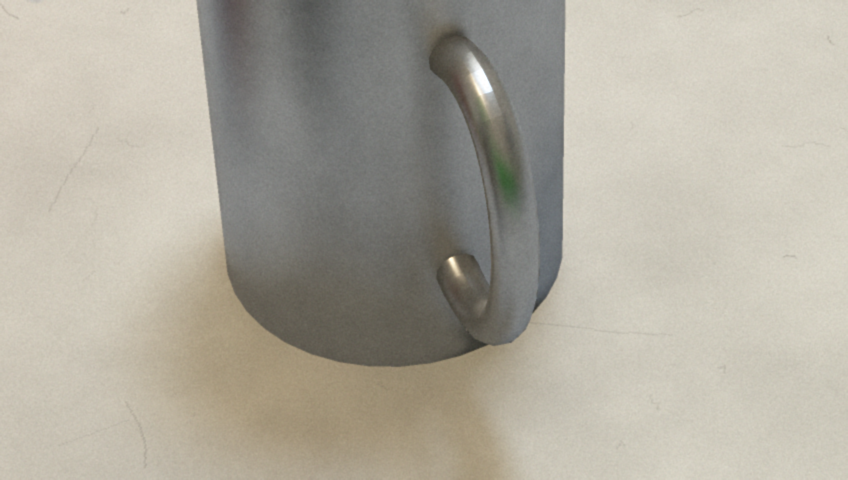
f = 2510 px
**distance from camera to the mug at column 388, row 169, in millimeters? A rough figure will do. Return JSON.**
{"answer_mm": 530}

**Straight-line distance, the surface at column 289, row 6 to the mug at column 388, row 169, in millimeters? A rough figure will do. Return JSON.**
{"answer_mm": 45}

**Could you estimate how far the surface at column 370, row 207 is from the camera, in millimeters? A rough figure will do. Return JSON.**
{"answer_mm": 537}

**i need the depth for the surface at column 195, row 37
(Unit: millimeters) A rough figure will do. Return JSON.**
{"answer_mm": 661}

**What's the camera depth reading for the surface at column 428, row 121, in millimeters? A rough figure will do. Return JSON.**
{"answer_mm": 522}

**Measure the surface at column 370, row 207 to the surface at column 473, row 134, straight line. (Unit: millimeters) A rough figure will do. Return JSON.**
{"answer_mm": 48}

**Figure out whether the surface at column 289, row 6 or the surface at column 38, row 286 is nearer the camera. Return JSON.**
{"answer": "surface at column 289, row 6"}

